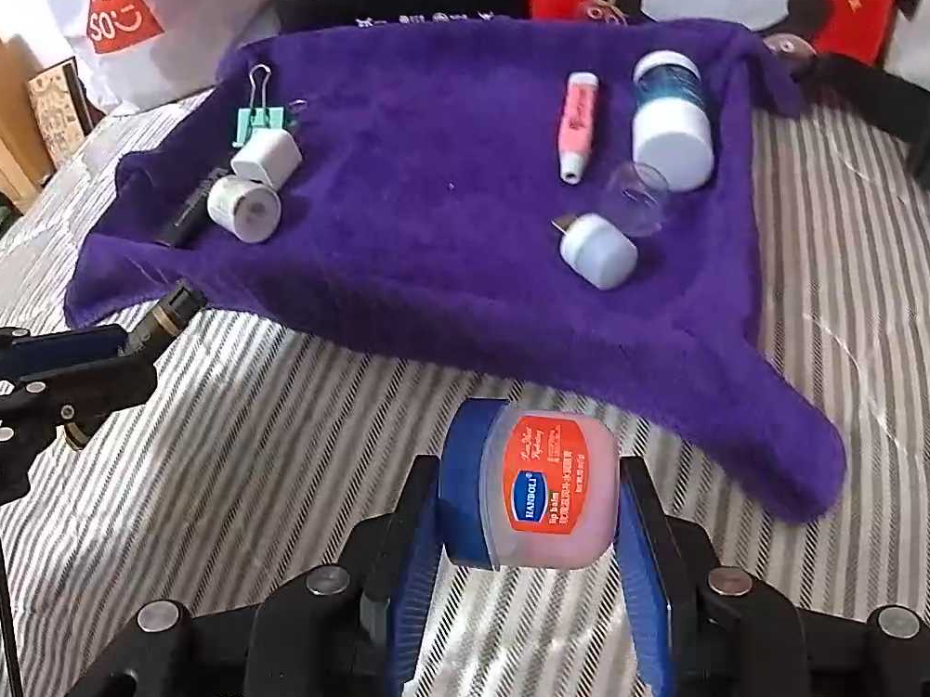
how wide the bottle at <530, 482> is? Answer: 3.5 centimetres.
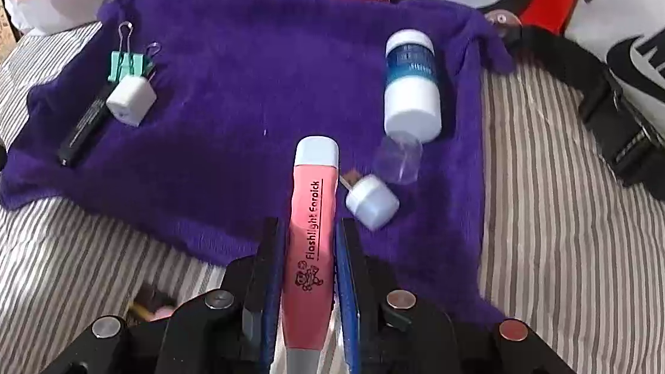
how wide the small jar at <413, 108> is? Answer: 3.2 centimetres.
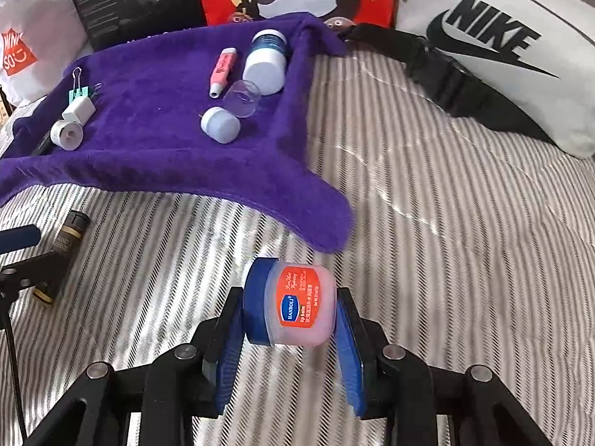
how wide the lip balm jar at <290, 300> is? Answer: 3.5 centimetres.
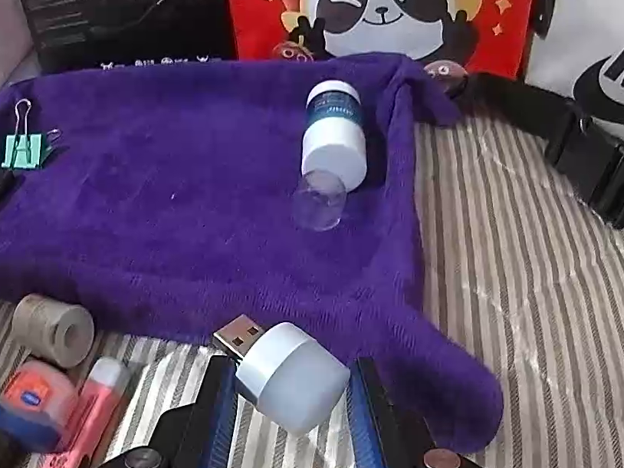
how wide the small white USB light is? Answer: 2.2 centimetres.
